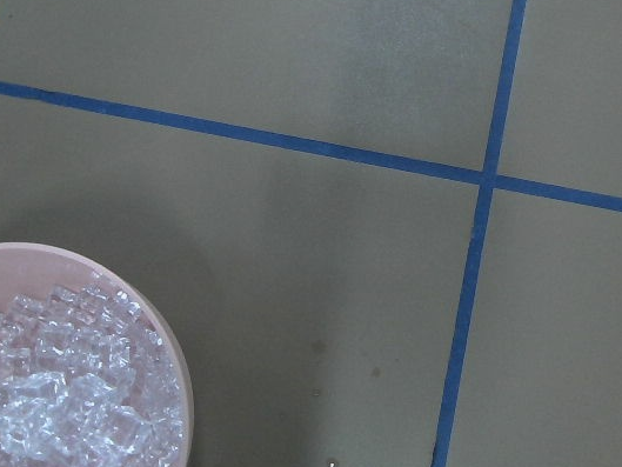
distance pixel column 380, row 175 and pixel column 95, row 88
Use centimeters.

22.6cm

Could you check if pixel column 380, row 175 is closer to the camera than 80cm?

Yep

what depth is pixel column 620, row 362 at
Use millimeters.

372mm

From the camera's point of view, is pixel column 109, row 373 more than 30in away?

Nope

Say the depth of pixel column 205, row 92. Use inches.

16.2in

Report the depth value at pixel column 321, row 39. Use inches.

16.2in

